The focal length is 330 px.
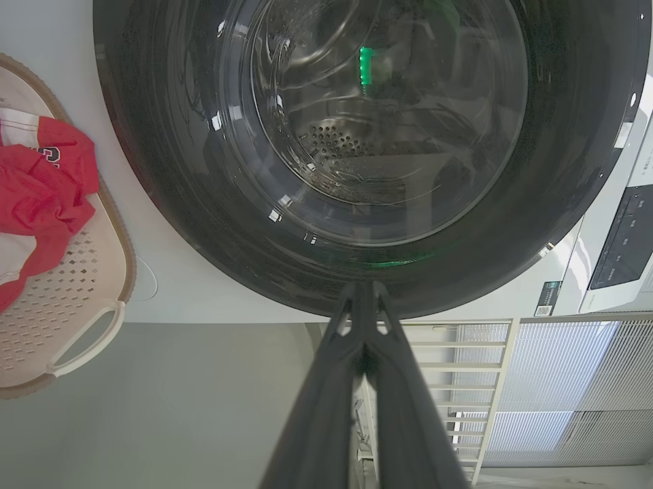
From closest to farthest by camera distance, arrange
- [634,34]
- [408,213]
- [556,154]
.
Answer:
[634,34] < [556,154] < [408,213]

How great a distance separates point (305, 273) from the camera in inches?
16.90

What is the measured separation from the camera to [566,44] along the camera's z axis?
0.266 meters

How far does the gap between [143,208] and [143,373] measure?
0.398 metres

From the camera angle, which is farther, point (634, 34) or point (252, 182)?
point (252, 182)

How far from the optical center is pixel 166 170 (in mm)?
375

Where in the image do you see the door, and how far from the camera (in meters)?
(153,170), 0.377 meters

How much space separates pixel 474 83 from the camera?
325 millimetres

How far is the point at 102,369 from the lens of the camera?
59.4 centimetres

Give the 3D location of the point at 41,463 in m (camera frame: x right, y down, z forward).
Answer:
(-0.401, 0.309, 0.475)

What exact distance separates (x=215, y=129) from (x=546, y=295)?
1.589ft

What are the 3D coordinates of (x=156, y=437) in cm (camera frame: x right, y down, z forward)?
(-34.9, 40.2, 69.9)

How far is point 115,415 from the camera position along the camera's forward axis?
1.992ft

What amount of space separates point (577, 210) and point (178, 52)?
418 millimetres

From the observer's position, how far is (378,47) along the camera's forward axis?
1.106ft

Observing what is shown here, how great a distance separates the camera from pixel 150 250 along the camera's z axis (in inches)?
19.68

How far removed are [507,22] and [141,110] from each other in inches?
13.95

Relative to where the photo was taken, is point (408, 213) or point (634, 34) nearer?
point (634, 34)
